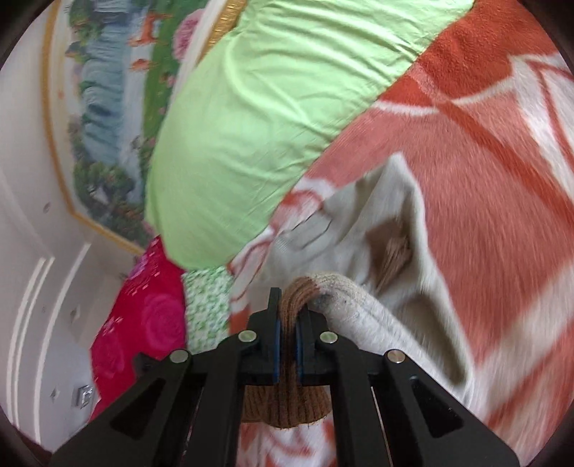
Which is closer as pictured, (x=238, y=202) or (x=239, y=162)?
(x=239, y=162)

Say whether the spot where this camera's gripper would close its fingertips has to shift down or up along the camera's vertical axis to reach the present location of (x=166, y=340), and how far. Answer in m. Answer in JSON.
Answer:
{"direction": "down", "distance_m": 0.348}

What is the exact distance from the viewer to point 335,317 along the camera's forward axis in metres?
0.101

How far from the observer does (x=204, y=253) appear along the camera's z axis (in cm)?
74.8

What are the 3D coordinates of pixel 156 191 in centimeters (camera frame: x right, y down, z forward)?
(-45.0, -15.9, 66.3)

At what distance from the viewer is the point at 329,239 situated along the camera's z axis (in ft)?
1.307

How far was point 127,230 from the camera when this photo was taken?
1.246 metres

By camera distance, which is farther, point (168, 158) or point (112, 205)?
point (112, 205)

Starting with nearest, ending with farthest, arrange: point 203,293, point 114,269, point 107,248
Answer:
point 203,293 → point 107,248 → point 114,269

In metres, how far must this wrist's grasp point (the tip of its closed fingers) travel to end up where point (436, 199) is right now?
0.216

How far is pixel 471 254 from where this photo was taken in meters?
0.163

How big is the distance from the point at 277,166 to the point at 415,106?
286 millimetres

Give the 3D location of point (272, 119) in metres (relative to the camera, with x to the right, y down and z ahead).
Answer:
(-0.023, -0.210, 0.356)

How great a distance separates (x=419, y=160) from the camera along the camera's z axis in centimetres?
25.2

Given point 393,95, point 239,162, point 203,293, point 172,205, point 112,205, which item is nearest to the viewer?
point 393,95

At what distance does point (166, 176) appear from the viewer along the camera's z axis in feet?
1.877

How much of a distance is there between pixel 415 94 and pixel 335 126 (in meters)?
0.156

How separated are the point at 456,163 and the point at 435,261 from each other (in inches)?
4.84

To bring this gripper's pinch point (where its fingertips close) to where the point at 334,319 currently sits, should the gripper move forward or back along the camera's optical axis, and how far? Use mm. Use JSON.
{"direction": "back", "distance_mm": 28}

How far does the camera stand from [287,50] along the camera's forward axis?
28.8 centimetres

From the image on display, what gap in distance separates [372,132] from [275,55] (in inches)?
8.94

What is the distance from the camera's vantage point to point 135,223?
115.8 cm

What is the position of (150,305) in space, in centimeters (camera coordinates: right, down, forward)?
(-51.8, 26.2, 70.7)

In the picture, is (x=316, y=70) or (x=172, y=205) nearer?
(x=316, y=70)

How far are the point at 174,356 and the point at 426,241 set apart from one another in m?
0.246

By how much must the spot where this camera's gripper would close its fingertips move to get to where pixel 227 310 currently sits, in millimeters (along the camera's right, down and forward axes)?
(-211, 231, 629)

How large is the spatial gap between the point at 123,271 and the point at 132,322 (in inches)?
72.91
